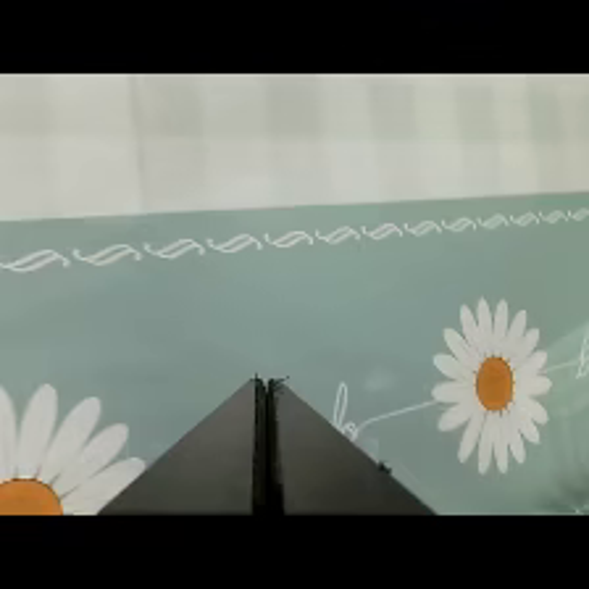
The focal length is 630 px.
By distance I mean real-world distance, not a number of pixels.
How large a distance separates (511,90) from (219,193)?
0.26m

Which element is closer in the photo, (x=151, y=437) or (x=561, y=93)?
(x=151, y=437)

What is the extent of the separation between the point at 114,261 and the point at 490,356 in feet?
0.88

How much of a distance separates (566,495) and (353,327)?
0.768 ft

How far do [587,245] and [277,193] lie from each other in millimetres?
285

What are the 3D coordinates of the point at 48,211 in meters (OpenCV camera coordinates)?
(-0.103, -0.042, 0.287)

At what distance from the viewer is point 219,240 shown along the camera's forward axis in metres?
0.33

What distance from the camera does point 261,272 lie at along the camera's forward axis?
0.34m

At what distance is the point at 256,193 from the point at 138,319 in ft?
0.32

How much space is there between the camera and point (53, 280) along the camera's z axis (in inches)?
11.29

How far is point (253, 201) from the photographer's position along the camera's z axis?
0.34 meters

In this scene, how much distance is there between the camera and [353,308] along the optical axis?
1.229 ft

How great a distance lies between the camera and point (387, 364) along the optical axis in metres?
0.39

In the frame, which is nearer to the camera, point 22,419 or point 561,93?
point 22,419

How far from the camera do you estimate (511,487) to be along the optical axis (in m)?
0.44

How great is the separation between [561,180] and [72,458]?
0.41m

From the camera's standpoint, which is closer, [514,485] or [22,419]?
[22,419]

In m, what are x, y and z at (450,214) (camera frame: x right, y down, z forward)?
(0.118, -0.061, 0.423)

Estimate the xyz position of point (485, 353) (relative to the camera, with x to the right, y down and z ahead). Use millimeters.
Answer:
(144, 33, 432)

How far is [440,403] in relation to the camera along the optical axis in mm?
407

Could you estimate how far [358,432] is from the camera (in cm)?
37.0
